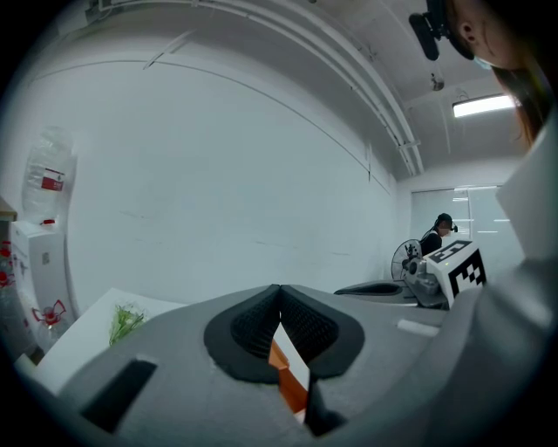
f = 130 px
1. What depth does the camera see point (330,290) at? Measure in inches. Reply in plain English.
Somewhere near 44.0in.
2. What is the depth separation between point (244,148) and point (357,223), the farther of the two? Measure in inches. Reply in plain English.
Close to 22.2in.
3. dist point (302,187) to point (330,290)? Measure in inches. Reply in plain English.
38.1in or so.
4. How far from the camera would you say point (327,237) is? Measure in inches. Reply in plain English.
Approximately 42.5in.
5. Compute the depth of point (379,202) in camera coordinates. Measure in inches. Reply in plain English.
I'd say 63.8in.
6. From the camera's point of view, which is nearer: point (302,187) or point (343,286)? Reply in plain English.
Point (302,187) is in front.
